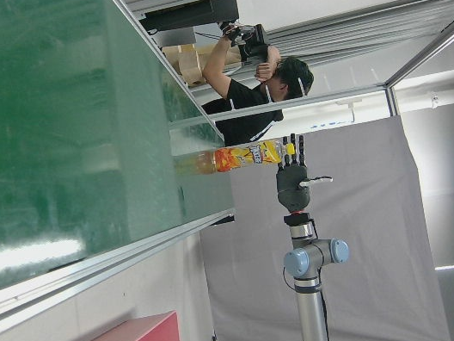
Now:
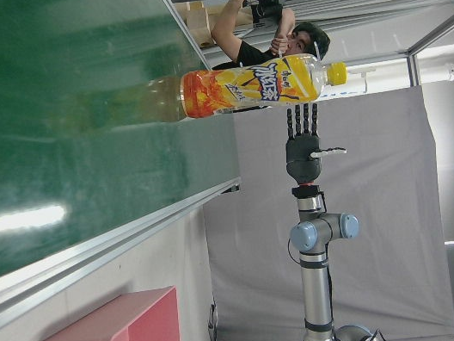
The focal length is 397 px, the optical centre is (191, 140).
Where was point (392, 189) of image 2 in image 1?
[380, 214]
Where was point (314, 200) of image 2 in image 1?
[305, 227]
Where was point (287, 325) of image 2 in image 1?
out of view
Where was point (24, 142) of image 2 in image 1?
[69, 177]
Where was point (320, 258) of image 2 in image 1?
[313, 283]
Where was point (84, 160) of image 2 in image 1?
[105, 190]
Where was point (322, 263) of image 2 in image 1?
[316, 287]
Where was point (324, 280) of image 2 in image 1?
[318, 304]
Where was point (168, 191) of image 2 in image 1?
[168, 217]
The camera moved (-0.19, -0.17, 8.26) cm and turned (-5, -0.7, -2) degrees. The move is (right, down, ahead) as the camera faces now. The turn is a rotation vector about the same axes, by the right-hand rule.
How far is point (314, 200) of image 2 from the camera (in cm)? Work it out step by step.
In image 1: (305, 227)
Lens distortion: small
Corrected for the turn = (305, 227) rotated by (5, 0.7, 2) degrees = (306, 195)
Disparity in x = 306 - 314 = -8 px, too small to triangulate
Depth by eye ≈ 127.2 cm
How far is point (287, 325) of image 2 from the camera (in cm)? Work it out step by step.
In image 1: out of view, so can't triangulate
Depth by eye ≈ 161.6 cm
